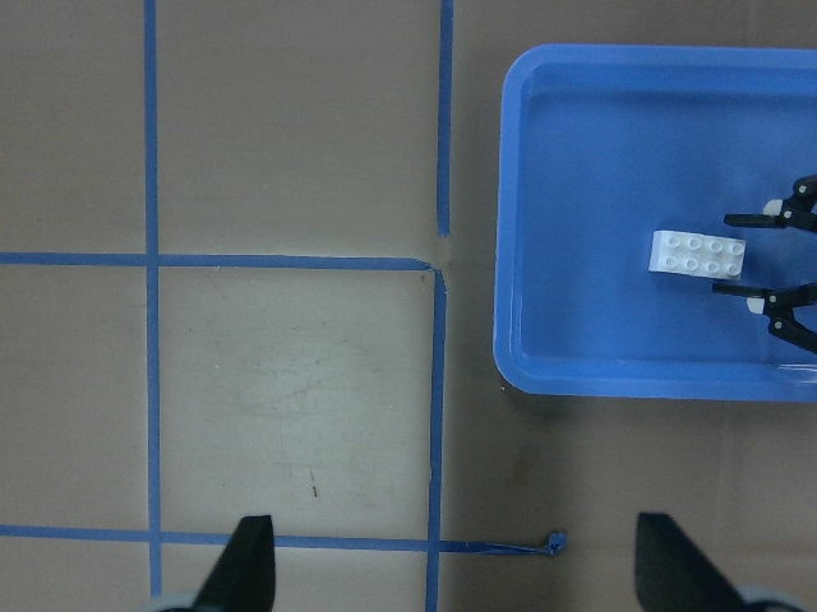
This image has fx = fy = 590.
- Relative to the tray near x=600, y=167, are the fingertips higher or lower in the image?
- lower
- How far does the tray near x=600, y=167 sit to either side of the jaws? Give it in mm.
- 137 millimeters right
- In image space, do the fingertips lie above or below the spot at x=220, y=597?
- above
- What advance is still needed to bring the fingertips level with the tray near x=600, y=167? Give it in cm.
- 33.4 centimeters
